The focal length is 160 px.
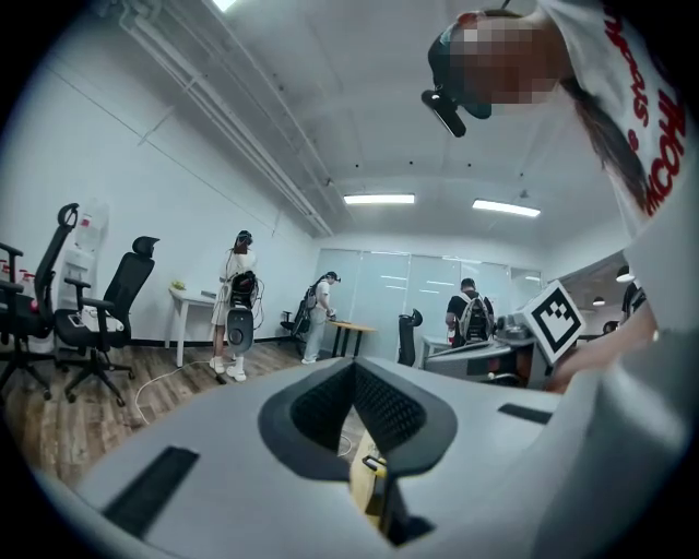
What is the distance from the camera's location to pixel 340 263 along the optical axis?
12.054 feet

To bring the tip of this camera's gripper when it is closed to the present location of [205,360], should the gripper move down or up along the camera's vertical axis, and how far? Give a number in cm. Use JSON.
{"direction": "down", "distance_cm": 89.8}

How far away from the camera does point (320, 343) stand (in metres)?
2.463

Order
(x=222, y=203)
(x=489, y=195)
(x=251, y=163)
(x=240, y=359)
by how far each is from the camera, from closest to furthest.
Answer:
(x=240, y=359) < (x=222, y=203) < (x=251, y=163) < (x=489, y=195)

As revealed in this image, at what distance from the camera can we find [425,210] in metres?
3.389

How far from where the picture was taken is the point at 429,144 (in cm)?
207.1

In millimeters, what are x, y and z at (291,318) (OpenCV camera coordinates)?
(-1295, 871, 3447)

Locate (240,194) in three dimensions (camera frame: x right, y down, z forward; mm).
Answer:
(-1644, -1265, 2058)

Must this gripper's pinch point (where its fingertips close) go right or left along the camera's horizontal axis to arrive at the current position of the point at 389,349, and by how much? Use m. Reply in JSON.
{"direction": "right", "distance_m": 0.734}

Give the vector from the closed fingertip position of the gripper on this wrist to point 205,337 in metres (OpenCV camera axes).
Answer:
(-2.002, 0.769, 1.667)

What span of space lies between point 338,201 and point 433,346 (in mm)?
3434

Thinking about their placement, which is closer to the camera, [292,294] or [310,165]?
[310,165]

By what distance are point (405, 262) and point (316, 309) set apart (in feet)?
6.556

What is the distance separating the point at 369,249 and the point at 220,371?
3.292 metres

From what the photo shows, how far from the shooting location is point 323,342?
3329 millimetres

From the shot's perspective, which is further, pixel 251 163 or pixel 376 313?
pixel 376 313

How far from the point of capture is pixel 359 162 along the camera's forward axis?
273.9 cm

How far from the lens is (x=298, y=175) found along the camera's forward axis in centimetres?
288.7

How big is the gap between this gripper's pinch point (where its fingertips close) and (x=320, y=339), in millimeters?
2565

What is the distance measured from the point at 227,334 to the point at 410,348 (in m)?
1.702

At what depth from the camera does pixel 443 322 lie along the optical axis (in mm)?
2773

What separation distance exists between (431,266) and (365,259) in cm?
139.0

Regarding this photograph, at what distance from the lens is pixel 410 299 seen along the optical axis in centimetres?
305.7

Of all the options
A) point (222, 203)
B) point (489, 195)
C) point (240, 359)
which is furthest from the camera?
point (489, 195)

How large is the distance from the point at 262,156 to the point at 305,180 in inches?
53.47

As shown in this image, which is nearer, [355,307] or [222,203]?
[222,203]

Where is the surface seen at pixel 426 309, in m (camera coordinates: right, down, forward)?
(1.443, 0.585, 2.924)
